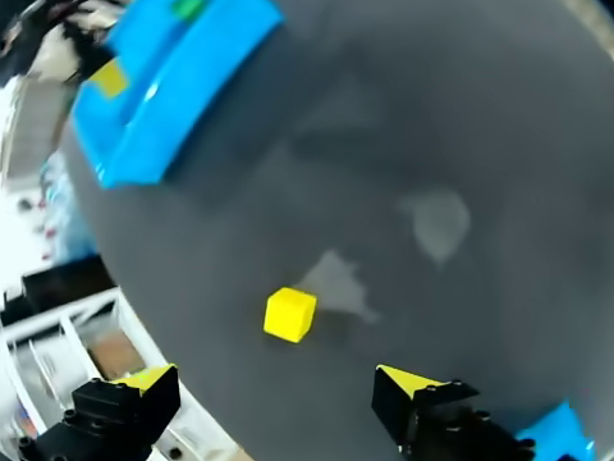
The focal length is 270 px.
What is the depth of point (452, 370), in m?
0.18
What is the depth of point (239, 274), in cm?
25.0
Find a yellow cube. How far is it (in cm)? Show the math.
Position in the image: (289, 314)
Endpoints: (281, 338), (296, 290)
Size in the image = sqrt((296 - 281)^2 + (338 - 290)^2) = 50 px
Physical size: about 4.0 cm
Distance = focal length * physical size / size in the image = 270 * 4.0 / 50 = 21.6 cm
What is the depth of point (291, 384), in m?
0.25
